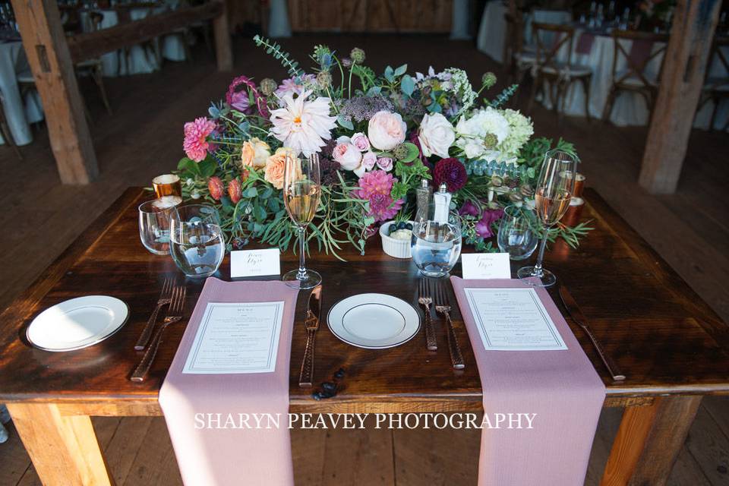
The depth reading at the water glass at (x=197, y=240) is 1.180 m.
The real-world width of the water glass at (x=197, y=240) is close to 0.089 m.
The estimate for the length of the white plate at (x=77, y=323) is 0.154 m.
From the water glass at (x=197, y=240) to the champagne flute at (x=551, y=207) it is 0.577 m.
